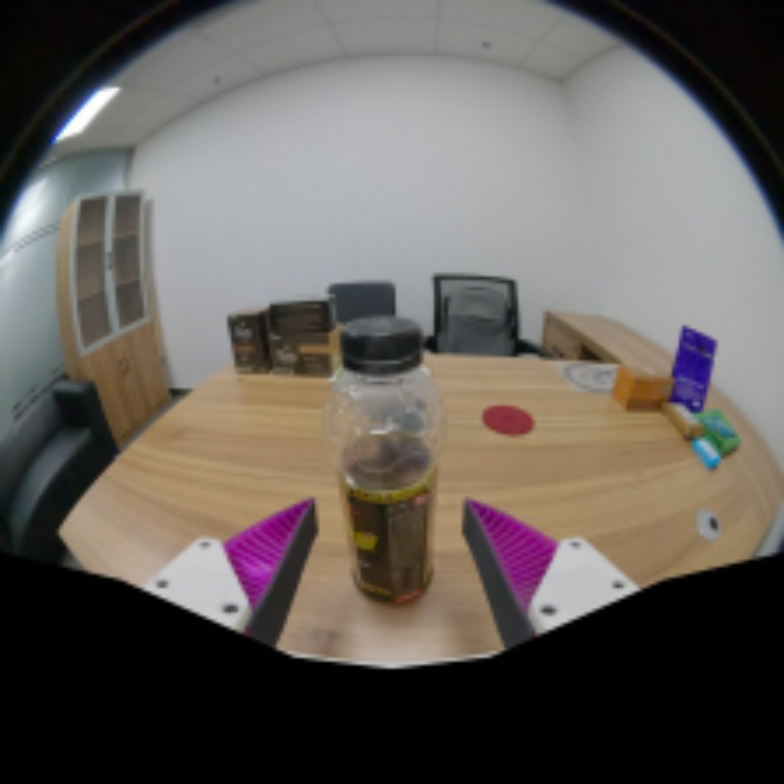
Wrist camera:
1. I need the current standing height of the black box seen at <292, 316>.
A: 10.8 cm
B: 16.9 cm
B
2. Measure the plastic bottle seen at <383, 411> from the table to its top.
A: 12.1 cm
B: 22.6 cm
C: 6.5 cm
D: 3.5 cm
B
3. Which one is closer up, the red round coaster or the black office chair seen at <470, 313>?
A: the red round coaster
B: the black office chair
A
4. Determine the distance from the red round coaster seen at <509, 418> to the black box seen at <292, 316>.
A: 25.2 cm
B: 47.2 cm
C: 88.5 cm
B
